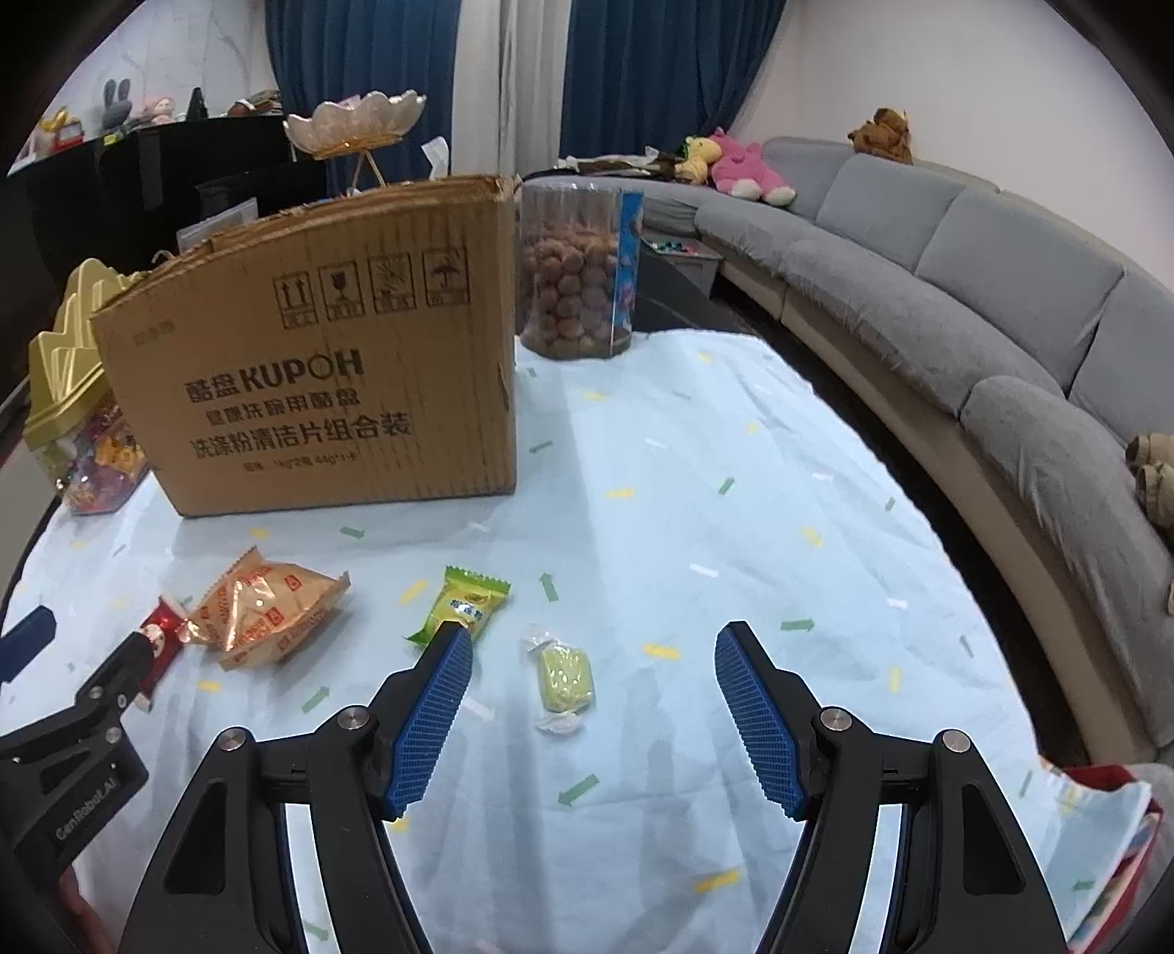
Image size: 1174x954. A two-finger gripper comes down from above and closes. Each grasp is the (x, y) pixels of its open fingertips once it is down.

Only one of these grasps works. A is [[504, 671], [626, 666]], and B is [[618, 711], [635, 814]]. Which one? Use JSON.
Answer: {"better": "A", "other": "misses"}

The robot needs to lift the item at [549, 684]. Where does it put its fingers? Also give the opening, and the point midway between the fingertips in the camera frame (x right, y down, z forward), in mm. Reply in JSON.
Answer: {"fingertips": [[559, 636], [571, 729]], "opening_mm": 40, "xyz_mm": [-11, 66, 162]}

